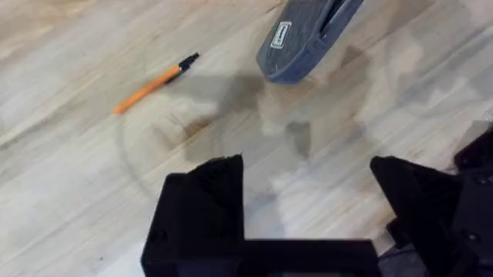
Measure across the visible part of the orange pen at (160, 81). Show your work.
Actual span ~ 14.9 cm
Opposite edges: (114, 112), (200, 55)
Apparent span = sqrt((200 - 114)**2 + (112 - 55)**2) = 103 px
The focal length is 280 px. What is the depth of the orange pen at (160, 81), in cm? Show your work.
Depth = focal length * actual span / apparent span = 280 * 14.9 / 103 = 40.5 cm
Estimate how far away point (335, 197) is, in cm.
46.9
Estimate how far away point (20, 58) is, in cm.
38.0
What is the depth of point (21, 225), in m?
0.40
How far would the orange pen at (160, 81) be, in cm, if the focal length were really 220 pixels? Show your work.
Depth = focal length * actual span / apparent span = 220 * 14.9 / 103 = 31.8 cm
